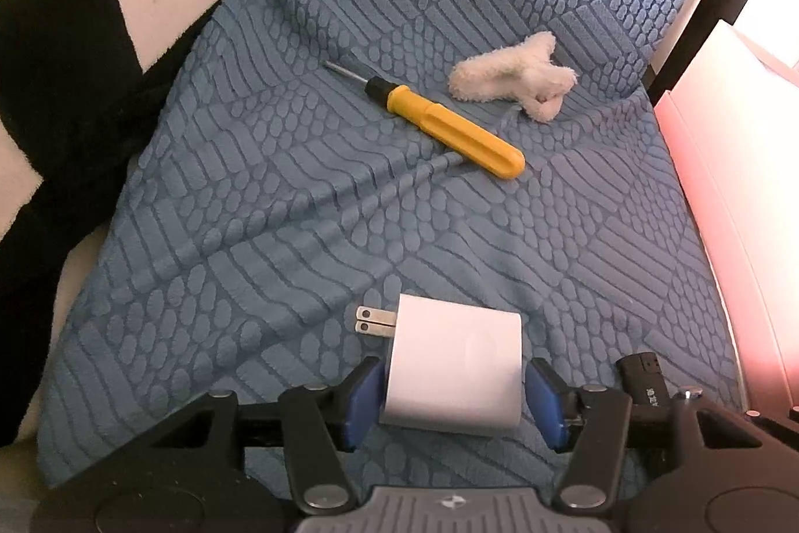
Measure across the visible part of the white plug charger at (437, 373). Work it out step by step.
Actual size ≈ 4.3 cm
Endpoints: (431, 429), (446, 301)
Size in the image = √((446 - 431)² + (429 - 301)²) = 129 px
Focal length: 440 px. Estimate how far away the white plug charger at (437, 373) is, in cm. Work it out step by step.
Distance = focal length · actual size / size in the image = 440 · 4.3 / 129 = 14.7 cm
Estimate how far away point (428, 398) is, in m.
0.131
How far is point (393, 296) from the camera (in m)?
0.195
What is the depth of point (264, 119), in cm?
22.5
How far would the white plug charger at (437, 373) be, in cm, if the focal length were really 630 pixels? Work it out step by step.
Distance = focal length · actual size / size in the image = 630 · 4.3 / 129 = 21.0 cm
